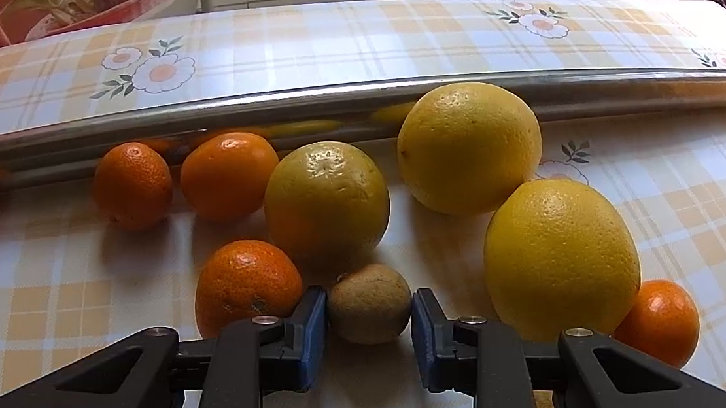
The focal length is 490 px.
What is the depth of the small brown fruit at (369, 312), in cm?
15.5
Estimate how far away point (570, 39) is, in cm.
33.0
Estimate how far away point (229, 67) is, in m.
0.277
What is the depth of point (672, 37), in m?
0.361
